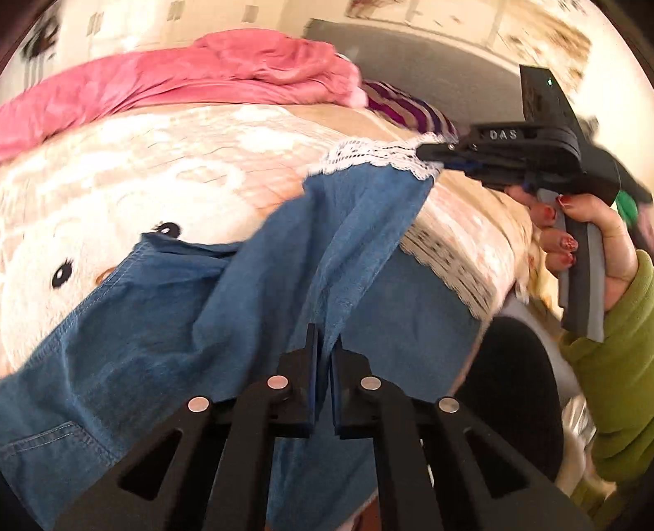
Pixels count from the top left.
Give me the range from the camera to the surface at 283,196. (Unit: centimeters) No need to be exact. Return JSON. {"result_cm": 28}
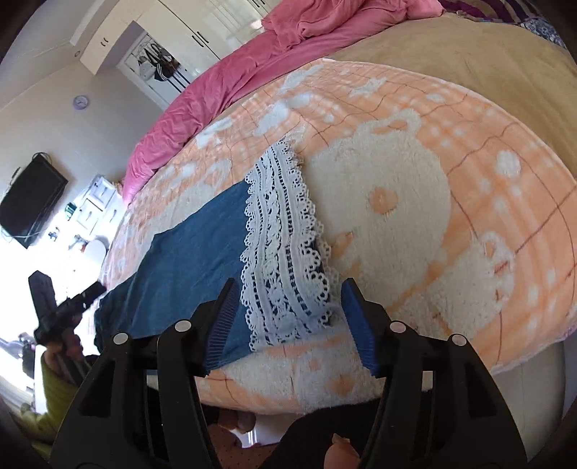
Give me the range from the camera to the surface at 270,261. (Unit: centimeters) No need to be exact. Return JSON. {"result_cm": 16}
